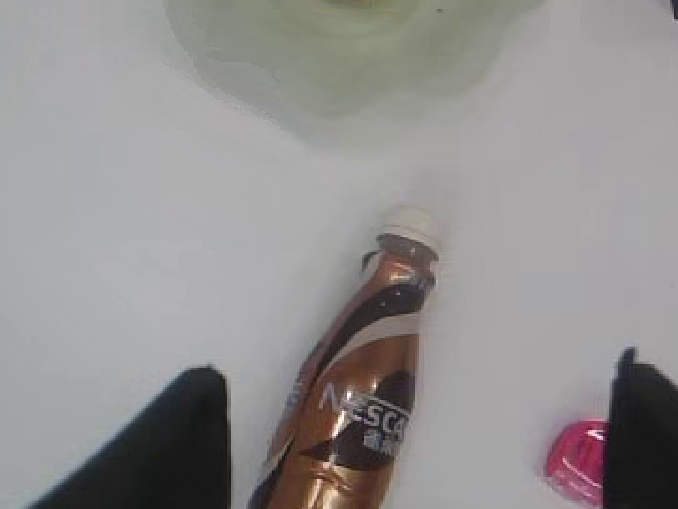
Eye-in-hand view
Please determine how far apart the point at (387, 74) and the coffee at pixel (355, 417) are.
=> Roughly 0.188 meters.
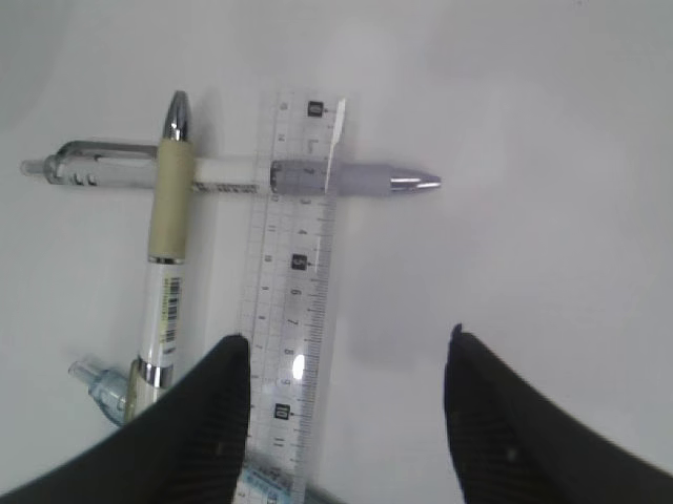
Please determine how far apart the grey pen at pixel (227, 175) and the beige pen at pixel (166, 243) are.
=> Roughly 0.030 meters.
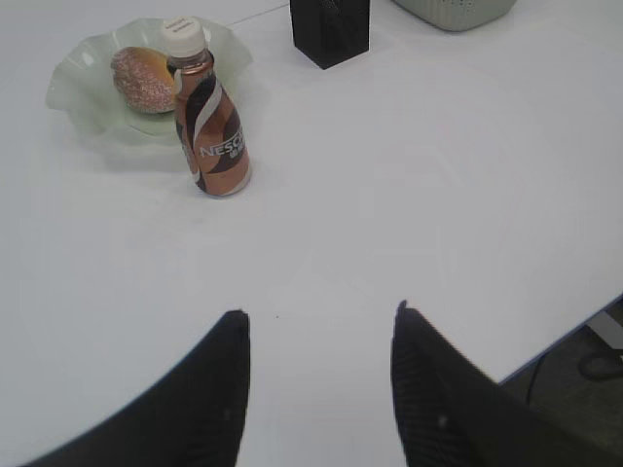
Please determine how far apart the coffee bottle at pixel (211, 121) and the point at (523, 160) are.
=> Roughly 0.306 meters.
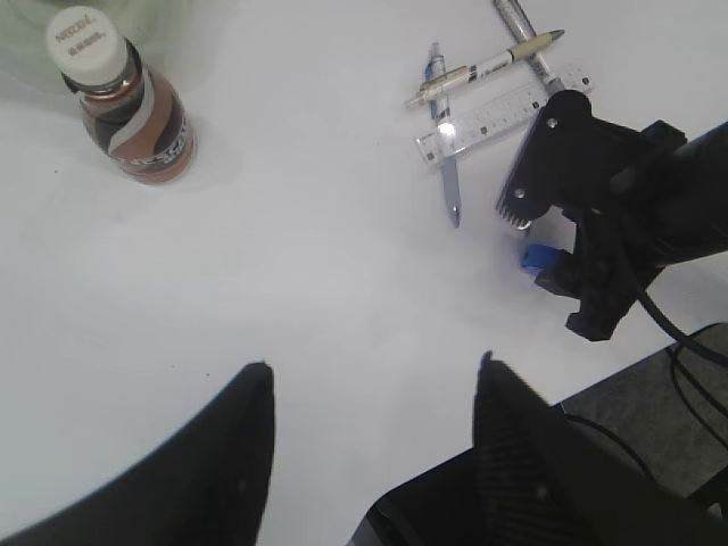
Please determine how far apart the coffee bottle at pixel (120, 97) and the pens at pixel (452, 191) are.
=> Roughly 0.247 meters.
